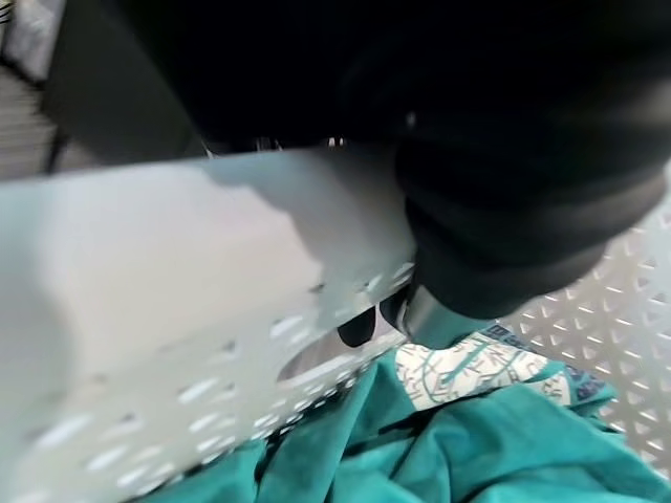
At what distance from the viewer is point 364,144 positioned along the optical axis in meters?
0.067

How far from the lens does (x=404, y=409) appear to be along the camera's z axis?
0.485ft

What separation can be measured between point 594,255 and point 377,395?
109mm

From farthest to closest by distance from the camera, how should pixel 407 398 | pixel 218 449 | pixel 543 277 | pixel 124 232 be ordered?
pixel 407 398 → pixel 218 449 → pixel 543 277 → pixel 124 232

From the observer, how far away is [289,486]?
118 millimetres

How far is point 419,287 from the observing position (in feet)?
0.287

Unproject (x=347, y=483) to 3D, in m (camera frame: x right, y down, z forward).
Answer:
(0.002, 0.080, 0.123)

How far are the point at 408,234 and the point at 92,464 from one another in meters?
0.081

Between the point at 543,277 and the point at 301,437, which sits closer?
the point at 543,277

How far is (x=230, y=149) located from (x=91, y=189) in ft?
0.146

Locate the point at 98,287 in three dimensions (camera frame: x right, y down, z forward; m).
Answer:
(-0.033, 0.002, 0.044)

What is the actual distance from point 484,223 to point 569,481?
0.136 meters

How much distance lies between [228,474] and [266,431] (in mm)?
20

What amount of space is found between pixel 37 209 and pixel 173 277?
0.017m

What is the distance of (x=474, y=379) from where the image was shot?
0.158 metres

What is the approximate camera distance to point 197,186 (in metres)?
0.050

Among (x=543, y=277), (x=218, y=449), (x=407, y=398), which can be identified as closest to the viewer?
(x=543, y=277)

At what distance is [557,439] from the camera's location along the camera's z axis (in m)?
0.140

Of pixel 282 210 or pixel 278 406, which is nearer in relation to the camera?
pixel 282 210

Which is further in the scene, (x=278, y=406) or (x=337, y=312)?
(x=278, y=406)

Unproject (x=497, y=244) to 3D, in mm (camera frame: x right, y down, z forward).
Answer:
(30, -5, 65)

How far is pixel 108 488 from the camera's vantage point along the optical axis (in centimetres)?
7.9

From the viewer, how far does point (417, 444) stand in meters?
0.137
